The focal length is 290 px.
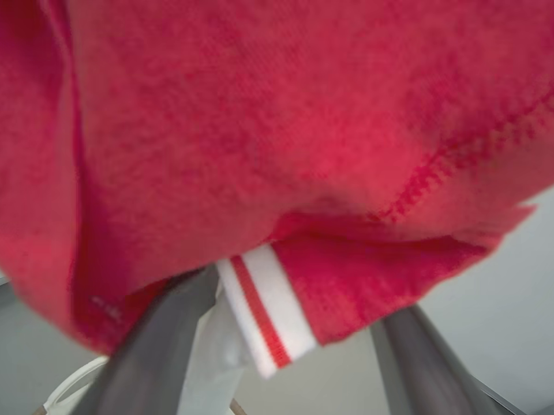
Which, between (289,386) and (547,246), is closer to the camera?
(547,246)

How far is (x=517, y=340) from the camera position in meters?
0.506

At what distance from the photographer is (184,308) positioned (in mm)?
74

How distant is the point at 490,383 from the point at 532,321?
178 mm

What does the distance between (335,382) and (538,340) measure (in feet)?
1.252

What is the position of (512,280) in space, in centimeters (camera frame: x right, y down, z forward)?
(40.7, 12.8, 48.1)

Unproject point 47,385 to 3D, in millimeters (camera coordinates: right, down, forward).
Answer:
(-396, 308, 462)

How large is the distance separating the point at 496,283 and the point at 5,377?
875 millimetres

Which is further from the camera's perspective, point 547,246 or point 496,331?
point 496,331

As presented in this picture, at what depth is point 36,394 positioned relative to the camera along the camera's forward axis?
0.447 m

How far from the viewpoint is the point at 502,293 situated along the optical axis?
19.59 inches

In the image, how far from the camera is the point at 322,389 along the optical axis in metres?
0.577

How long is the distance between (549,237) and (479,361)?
299 millimetres

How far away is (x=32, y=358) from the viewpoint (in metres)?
0.486

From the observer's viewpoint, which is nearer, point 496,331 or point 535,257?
point 535,257

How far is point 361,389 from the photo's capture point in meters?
0.598

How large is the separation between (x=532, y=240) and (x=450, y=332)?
24.8 centimetres

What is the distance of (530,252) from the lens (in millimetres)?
453

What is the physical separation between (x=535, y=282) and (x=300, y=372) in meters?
0.462

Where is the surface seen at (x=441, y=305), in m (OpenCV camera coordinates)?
(0.333, 0.199, 0.569)

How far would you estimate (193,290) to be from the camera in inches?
3.13
